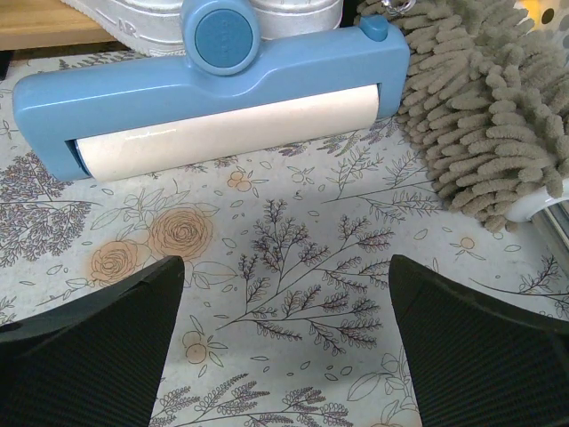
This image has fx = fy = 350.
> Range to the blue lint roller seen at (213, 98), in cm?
19.7 centimetres, roughly.
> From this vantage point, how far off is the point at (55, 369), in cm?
The point at (55, 369) sits about 6.7 centimetres away.
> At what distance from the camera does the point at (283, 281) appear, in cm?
About 20.2 centimetres from the camera.
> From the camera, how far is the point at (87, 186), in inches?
I'd estimate 9.0 inches.
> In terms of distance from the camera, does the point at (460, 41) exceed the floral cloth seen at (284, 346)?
Yes.
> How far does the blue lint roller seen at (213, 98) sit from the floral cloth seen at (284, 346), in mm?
They're about 144 millimetres apart.
